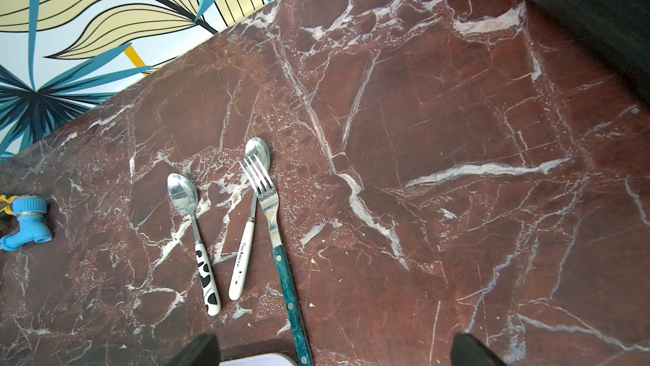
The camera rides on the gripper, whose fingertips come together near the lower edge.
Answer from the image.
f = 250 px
How far forward must the end effector still travel before its fingertips draw even with the green-handled fork?
Answer: About 14.5 centimetres
Does reaching the green-handled fork mean moving the hand left or right?
Answer: Left
